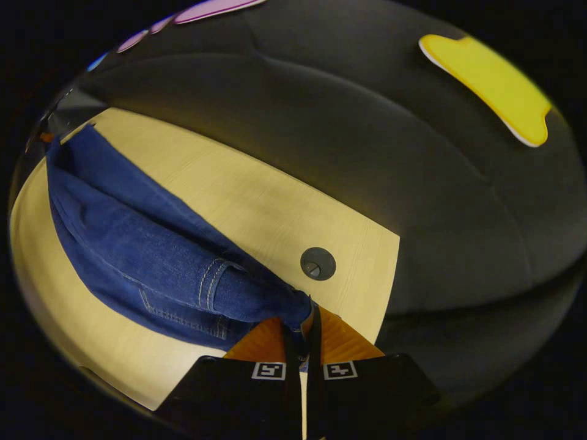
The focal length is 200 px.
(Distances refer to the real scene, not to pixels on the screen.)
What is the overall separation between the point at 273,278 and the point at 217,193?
18.7 cm

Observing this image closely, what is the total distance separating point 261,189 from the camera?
357 mm

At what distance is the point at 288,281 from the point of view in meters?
0.279

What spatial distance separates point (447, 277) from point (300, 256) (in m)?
0.345

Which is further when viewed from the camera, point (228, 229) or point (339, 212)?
point (339, 212)

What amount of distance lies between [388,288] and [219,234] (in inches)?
12.94

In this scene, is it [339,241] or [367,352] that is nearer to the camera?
[367,352]

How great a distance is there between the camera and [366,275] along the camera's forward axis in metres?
0.328

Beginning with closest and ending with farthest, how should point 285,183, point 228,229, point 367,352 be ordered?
point 367,352 → point 228,229 → point 285,183

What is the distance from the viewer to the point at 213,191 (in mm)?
318

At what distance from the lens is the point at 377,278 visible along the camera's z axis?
1.093 ft

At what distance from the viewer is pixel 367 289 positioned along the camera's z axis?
1.025ft

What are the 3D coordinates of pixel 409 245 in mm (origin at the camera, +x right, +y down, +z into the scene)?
(267, 66, 388)

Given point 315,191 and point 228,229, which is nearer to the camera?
point 228,229

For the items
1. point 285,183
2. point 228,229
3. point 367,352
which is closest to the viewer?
point 367,352

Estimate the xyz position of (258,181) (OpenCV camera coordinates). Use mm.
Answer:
(-68, -85, 365)

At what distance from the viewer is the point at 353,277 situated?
0.319m

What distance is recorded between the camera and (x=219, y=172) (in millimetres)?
346

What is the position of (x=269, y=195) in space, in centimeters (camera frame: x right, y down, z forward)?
(-4.4, -5.2, 35.6)

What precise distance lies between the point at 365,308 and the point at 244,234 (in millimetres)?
251

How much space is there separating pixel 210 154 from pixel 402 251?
0.493 metres

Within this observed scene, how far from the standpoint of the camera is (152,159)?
307mm

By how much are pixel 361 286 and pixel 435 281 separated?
22.1 centimetres
